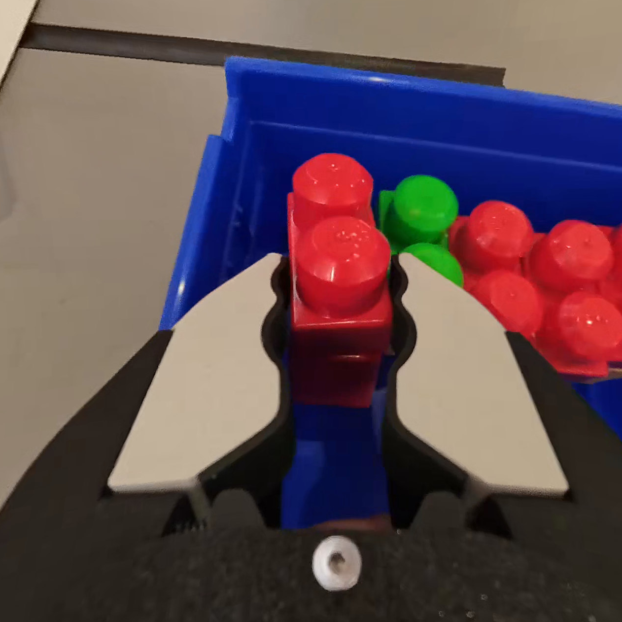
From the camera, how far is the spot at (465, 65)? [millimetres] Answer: Around 277 mm.
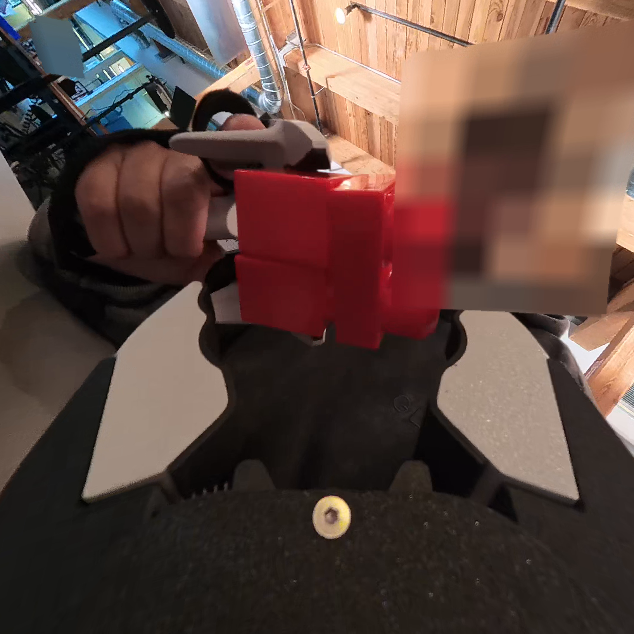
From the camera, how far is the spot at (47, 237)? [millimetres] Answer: Around 258 mm.
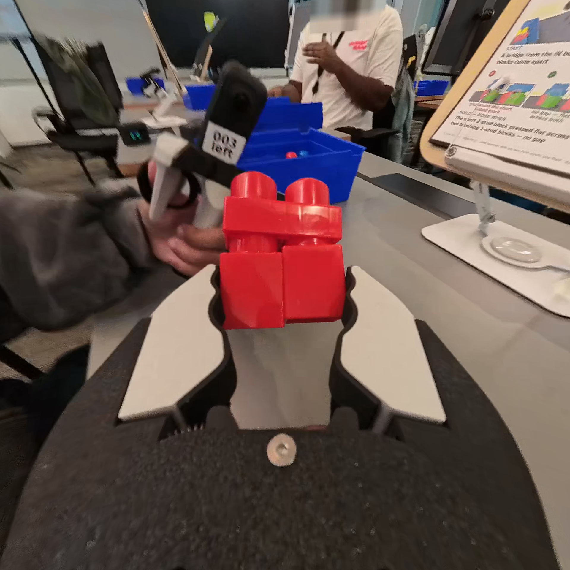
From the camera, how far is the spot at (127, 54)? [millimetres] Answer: Around 3436 mm.
